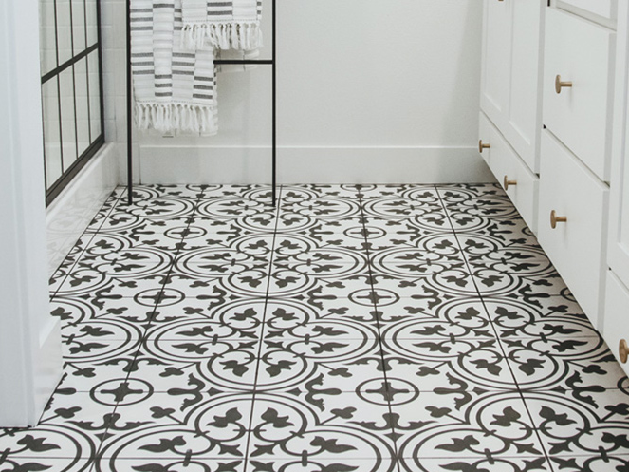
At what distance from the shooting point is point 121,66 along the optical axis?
369 centimetres

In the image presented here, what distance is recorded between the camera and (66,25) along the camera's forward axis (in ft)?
10.4

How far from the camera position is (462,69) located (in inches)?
148

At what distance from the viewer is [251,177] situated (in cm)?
382

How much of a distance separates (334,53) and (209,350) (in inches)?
64.8

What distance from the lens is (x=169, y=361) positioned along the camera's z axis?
7.71 ft

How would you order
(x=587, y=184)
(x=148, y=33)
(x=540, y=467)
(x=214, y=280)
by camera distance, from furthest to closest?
(x=148, y=33)
(x=214, y=280)
(x=587, y=184)
(x=540, y=467)

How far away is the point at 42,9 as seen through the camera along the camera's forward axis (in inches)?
114

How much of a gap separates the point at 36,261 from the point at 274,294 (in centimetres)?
80

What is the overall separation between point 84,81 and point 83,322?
111 centimetres

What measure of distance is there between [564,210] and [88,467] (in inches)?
48.7

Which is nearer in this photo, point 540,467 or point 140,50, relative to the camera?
point 540,467

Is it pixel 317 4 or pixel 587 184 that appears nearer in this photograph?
pixel 587 184

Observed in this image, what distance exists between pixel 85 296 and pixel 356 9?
153 cm

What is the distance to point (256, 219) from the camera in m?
3.40

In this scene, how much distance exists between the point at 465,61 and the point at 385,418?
77.7 inches

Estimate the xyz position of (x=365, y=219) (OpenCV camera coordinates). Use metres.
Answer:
(0.16, -0.05, 3.40)

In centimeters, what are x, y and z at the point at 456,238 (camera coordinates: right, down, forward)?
(42, 1, 321)

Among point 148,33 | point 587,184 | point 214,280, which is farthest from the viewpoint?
point 148,33

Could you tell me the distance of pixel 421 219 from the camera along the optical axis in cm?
341

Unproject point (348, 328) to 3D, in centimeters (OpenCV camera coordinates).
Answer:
(8, 22, 254)

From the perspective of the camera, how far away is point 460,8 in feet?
12.2

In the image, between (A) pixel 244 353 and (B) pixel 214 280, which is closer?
(A) pixel 244 353
